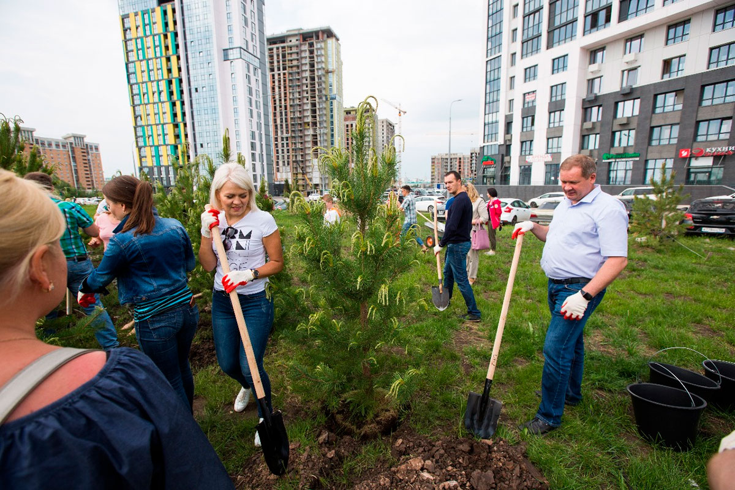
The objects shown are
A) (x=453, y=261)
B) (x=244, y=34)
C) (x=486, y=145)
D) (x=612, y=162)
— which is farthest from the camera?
(x=244, y=34)

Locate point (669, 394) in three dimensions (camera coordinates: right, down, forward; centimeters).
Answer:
(254, 126, 289)

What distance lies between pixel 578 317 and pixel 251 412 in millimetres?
2932

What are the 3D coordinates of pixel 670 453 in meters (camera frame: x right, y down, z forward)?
(2.22, 1.53, 2.52)

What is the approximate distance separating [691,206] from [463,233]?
468 inches

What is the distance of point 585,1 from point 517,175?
17.3 m

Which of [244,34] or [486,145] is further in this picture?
[244,34]

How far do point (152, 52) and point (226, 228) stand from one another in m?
85.0

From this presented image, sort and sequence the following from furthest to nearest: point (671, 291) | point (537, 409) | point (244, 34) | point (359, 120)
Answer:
point (244, 34), point (671, 291), point (537, 409), point (359, 120)

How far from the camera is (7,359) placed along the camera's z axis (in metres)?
0.78

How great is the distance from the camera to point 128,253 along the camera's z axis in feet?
7.52

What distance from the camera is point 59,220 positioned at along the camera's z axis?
0.93 meters

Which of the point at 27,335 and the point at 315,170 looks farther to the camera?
the point at 315,170

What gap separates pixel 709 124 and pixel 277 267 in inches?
1519

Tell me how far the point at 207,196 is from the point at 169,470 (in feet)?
14.0

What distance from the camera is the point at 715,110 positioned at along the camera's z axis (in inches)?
1053

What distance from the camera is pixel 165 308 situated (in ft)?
8.03

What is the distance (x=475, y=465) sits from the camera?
224 cm

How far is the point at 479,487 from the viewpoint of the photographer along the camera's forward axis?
2.04 m

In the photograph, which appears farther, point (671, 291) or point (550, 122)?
point (550, 122)

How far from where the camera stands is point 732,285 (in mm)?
6258

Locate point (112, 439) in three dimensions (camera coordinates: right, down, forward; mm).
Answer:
(-610, 465, 821)

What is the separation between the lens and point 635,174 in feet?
103
